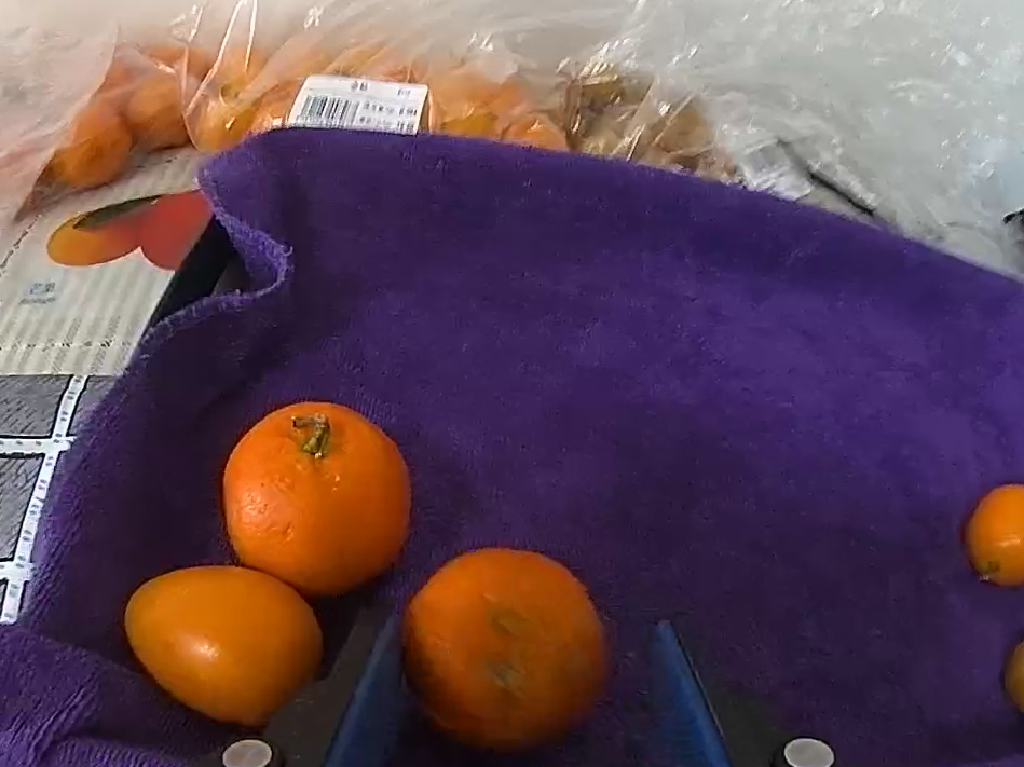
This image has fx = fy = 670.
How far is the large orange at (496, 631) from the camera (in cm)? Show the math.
Real size ≈ 3.9 cm
Endpoints: (460, 555), (548, 739)
Size in the image = sqrt((548 - 460)^2 + (739 - 555)^2) = 204 px
Distance = focal length * real size / size in the image = 670 * 3.9 / 204 = 12.8 cm
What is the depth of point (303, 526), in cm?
12.5
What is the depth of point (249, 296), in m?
0.156
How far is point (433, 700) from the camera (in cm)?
11.7
